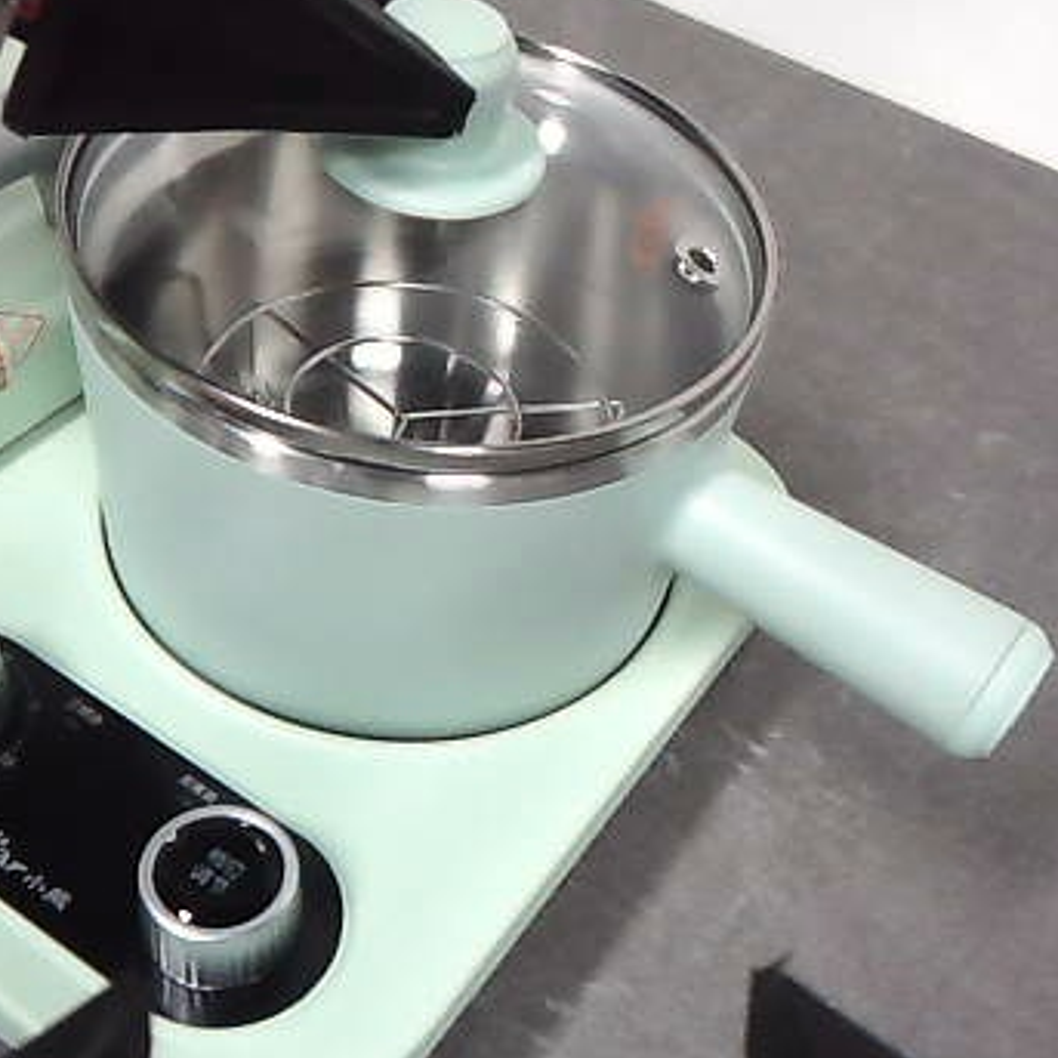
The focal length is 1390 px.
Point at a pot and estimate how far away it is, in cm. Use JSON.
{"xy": [309, 535], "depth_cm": 28.3}
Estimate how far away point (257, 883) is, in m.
0.285
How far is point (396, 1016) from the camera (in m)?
0.291
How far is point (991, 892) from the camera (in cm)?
39.1
